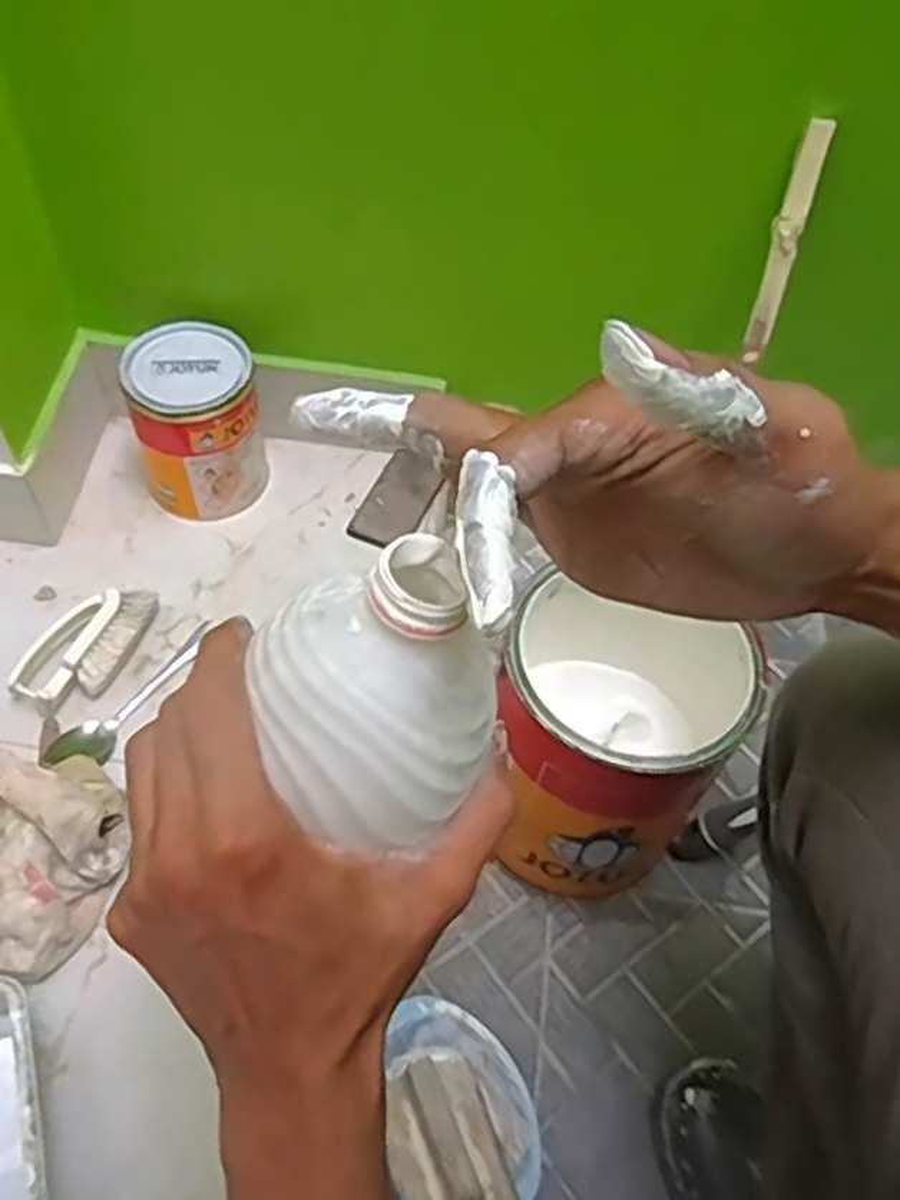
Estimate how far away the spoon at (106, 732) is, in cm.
75.5
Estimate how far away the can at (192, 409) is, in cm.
84.4
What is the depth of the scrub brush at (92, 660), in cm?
77.0
